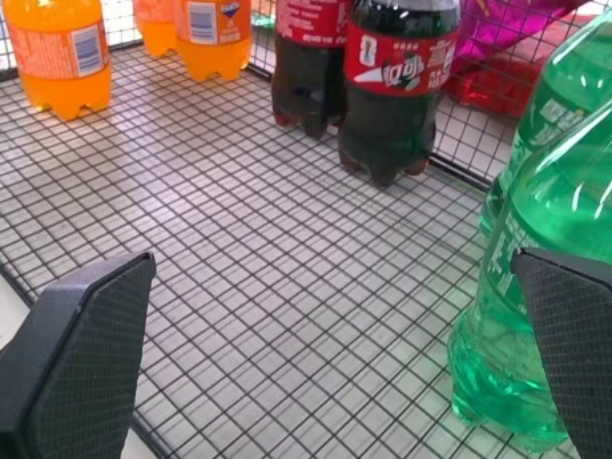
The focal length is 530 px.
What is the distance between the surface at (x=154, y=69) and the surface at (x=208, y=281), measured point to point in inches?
Approximately 10.1 inches
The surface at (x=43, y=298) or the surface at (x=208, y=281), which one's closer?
The surface at (x=43, y=298)
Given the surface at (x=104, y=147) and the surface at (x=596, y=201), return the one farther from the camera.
The surface at (x=104, y=147)
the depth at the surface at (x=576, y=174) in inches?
Approximately 6.1 inches
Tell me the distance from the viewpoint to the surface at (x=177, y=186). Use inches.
Approximately 13.0 inches
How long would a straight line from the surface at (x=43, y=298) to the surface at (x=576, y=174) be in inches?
Approximately 5.6 inches
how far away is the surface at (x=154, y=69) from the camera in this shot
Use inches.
Approximately 17.8 inches
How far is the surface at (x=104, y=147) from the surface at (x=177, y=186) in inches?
Approximately 2.7 inches
